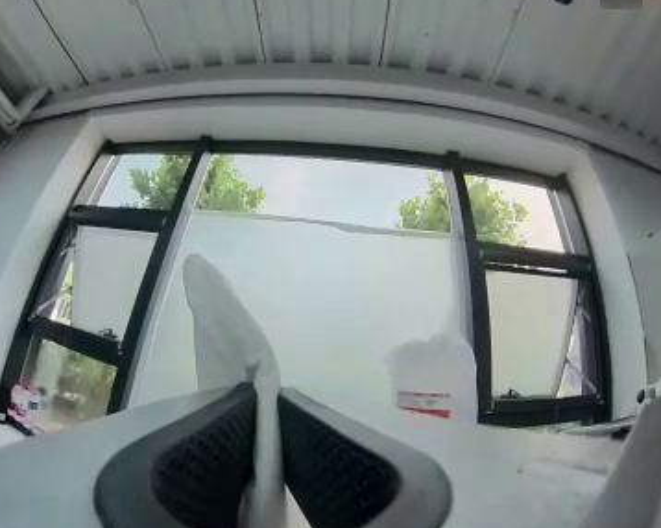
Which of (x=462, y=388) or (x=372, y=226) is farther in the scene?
(x=372, y=226)

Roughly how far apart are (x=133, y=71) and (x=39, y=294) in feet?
5.833

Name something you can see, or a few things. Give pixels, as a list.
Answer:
- cushion [226,316]

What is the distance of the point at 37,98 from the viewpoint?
1.363 m

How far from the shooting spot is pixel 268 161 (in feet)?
5.877

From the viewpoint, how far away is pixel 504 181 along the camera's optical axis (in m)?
1.901

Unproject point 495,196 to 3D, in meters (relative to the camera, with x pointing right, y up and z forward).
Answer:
(1.155, 0.446, 1.842)

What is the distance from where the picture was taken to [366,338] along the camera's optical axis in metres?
1.393

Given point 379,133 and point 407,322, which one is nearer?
point 407,322

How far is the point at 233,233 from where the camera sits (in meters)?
1.557

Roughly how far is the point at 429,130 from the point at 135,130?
2113 mm

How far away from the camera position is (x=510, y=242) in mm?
1713

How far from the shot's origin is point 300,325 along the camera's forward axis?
139.0cm

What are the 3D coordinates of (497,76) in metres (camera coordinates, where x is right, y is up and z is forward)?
(1.162, 1.198, 1.564)

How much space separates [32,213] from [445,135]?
9.026 ft

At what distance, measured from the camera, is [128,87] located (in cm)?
144.5

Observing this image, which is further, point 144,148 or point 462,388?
point 144,148

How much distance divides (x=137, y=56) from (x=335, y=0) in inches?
55.39
